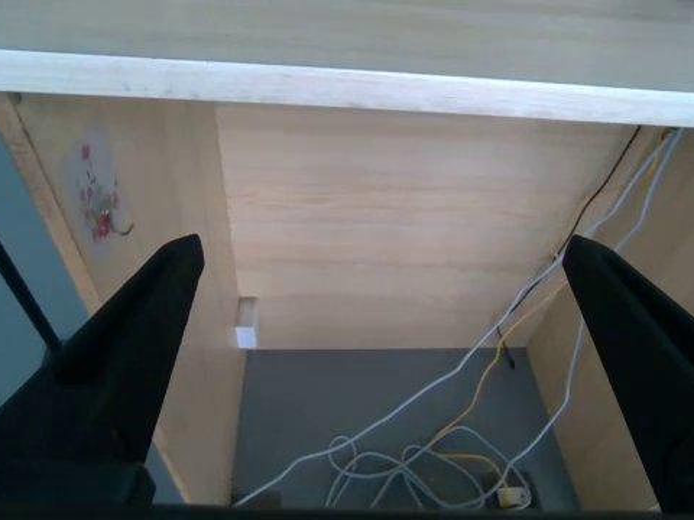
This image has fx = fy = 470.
Input: quick check: the point at column 279, row 42 or the point at column 372, row 400 closer to cam?
Output: The point at column 279, row 42.
Input: quick check: the point at column 272, row 335 or the point at column 110, row 83 closer to cam?
Output: The point at column 110, row 83.
Input: quick check: the point at column 347, row 356 or the point at column 357, row 162 closer to cam?
Output: The point at column 357, row 162.
Input: Distance of the point at column 561, row 298 from camera < 2000 millimetres?
Output: Yep.
